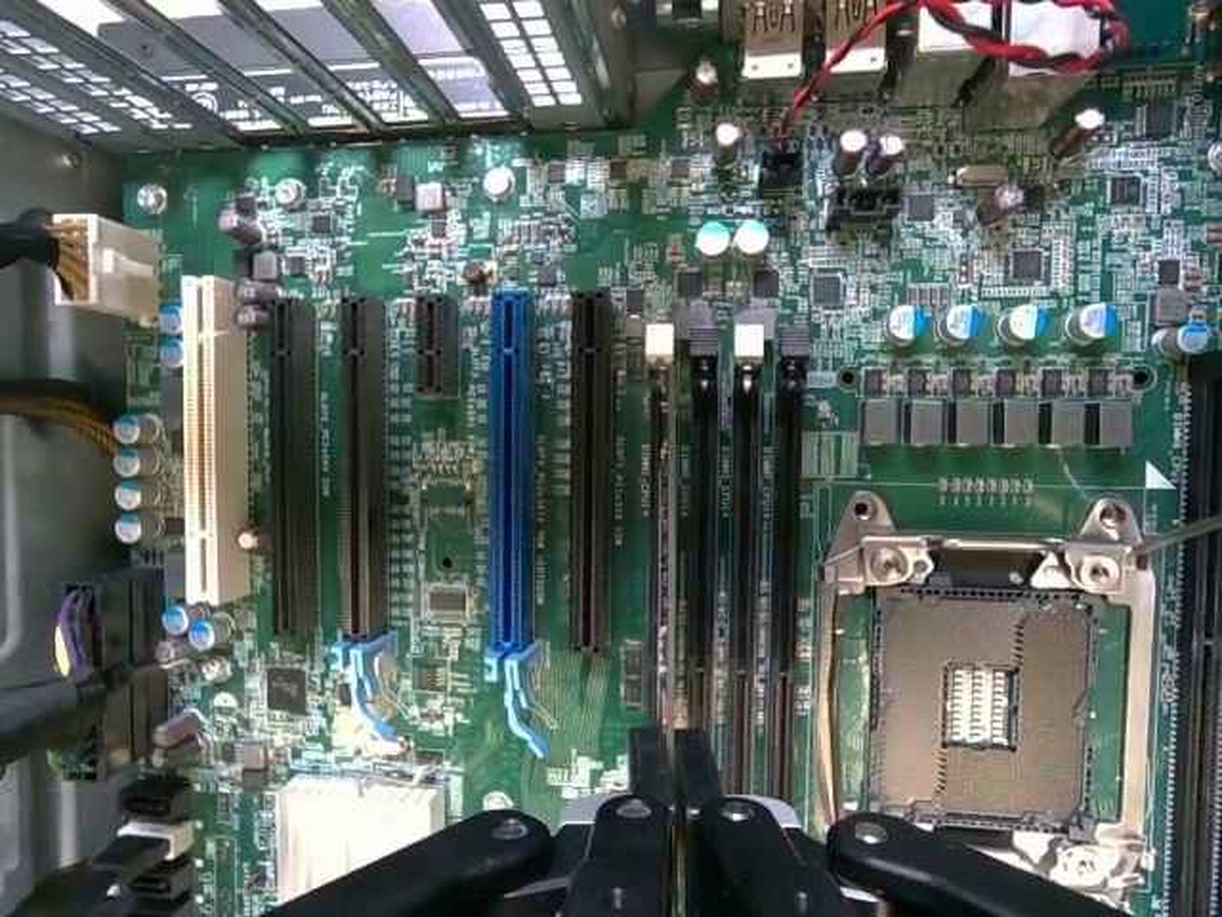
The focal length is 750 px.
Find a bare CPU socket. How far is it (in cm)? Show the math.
Pixel: (993, 707)
Opposite edges: (976, 823), (986, 592)
Apparent size = √((986 - 976)² + (823 - 592)²) = 231 px
Real size ≈ 5.7 cm
Distance from the camera = focal length × real size / apparent size = 750 × 5.7 / 231 = 18.5 cm
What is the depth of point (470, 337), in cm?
19.9
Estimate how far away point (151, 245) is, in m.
0.207
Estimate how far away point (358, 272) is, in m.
0.203
